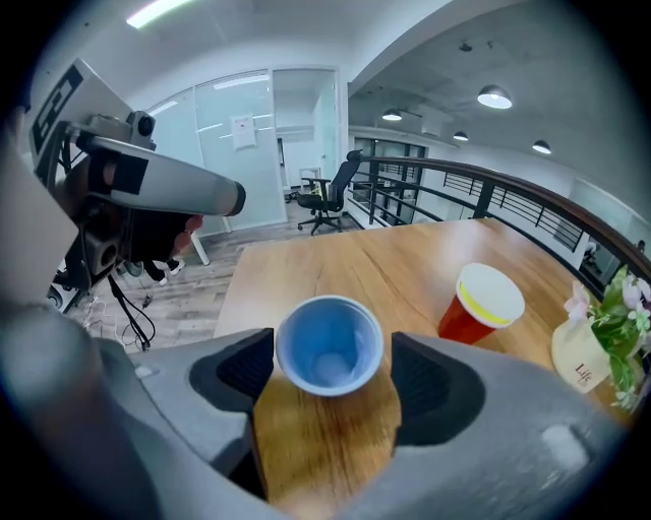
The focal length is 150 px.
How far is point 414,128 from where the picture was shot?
3.689m

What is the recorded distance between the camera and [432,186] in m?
5.247

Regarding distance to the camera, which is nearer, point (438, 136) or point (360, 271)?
point (360, 271)

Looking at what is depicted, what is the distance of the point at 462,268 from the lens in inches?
10.25

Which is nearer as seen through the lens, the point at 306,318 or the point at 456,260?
the point at 306,318

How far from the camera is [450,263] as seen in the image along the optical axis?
276 millimetres

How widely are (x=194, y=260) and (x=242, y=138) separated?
1.817 meters

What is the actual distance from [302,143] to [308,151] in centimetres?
28.8

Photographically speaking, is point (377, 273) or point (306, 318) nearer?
point (306, 318)

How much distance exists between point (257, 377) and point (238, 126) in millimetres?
2679

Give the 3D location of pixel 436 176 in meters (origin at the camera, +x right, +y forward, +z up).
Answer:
(4.259, 5.011, 3.122)

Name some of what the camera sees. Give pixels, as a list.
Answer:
- upright blue cup (328,342)

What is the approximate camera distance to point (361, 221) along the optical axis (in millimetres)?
2281

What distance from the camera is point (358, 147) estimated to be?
464.0 cm

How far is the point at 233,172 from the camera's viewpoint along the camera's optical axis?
1.907 meters

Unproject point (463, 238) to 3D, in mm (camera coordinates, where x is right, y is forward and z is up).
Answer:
(384, 360, 47)

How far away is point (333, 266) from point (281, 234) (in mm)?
2059

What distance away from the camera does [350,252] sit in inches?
12.76
